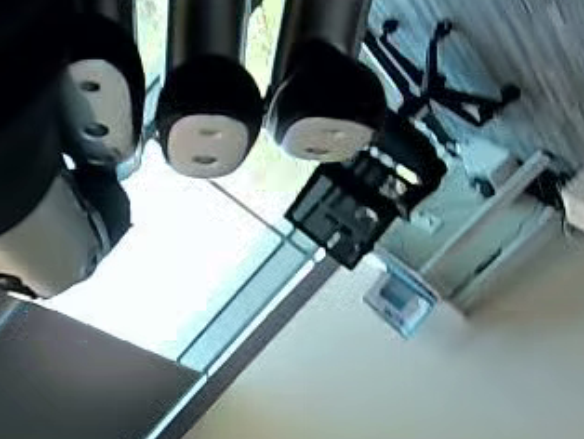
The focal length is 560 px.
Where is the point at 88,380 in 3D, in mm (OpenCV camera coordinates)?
(-990, 795, 2602)

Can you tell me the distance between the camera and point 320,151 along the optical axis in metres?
0.133

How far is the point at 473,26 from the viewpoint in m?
2.162

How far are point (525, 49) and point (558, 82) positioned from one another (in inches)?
6.15

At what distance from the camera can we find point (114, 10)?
0.095 m

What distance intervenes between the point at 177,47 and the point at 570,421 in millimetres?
2394

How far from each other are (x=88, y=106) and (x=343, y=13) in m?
0.051

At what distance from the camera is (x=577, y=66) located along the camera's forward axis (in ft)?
6.369

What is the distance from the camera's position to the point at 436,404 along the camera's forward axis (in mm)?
2422

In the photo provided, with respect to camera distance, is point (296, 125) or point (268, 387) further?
point (268, 387)

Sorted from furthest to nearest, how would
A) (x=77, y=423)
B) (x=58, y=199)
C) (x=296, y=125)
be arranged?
(x=77, y=423), (x=296, y=125), (x=58, y=199)

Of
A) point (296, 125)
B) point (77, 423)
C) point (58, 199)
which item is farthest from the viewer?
point (77, 423)

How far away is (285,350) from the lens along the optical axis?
2.918m

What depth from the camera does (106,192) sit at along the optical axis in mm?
125

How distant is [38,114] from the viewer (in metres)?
0.064

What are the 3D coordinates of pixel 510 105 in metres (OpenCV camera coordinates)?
(0.824, -0.443, 2.474)

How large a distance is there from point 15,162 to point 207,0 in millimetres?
47

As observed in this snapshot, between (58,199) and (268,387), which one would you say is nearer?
(58,199)

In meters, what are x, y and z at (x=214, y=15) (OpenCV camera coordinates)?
(-0.014, -0.035, 0.099)

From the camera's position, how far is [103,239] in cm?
12.9

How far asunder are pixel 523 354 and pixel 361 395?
0.654 meters

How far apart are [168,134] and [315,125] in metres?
0.031

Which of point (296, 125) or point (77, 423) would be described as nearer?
point (296, 125)
